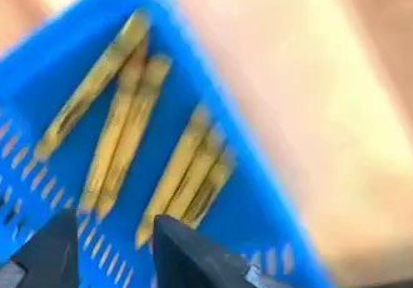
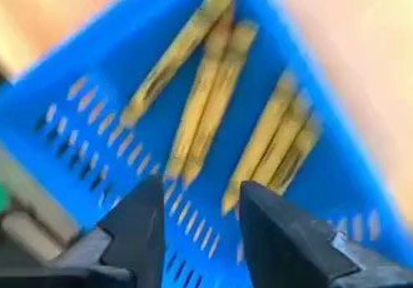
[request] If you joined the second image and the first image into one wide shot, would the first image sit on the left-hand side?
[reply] No
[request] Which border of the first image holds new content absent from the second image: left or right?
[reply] Right
